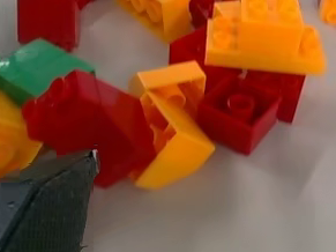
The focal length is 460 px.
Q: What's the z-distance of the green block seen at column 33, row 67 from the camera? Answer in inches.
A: 8.8 in
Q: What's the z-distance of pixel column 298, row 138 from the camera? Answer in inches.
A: 9.2 in
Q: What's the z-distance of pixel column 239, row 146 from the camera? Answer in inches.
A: 8.6 in
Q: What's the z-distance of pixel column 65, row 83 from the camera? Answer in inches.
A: 7.1 in
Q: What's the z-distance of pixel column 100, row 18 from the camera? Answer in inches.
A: 12.1 in
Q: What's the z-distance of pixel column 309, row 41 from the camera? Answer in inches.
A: 9.2 in
